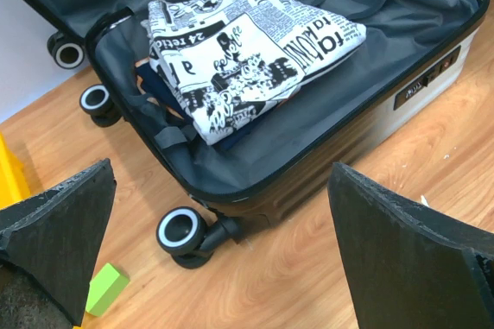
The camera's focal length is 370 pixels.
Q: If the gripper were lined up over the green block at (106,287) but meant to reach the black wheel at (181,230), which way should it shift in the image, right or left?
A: right
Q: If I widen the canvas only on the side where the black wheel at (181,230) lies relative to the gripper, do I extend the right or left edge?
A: left
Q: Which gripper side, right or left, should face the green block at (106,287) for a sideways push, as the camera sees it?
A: left
